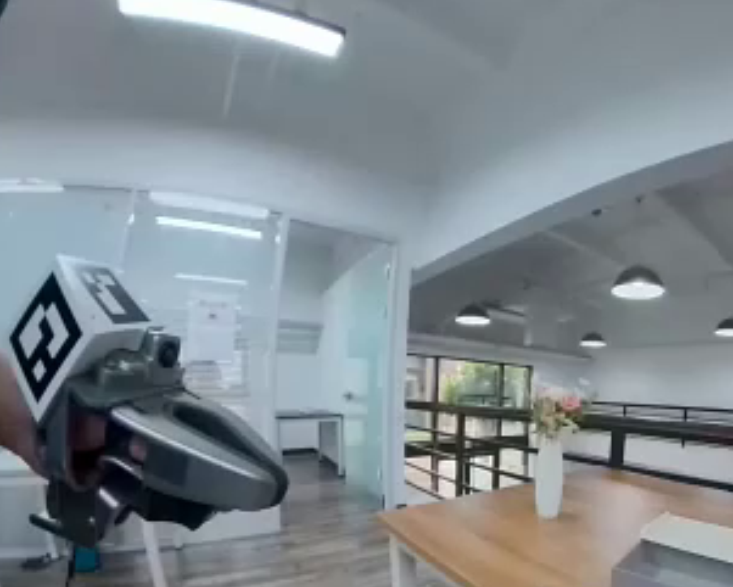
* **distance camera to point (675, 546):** 0.37 m
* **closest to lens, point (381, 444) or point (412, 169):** point (381, 444)
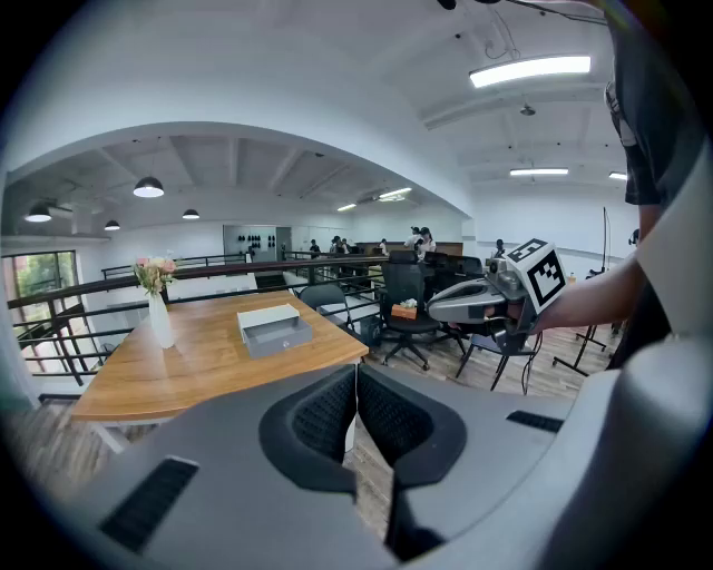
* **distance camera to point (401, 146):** 2.21 m
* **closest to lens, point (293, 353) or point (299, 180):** point (293, 353)
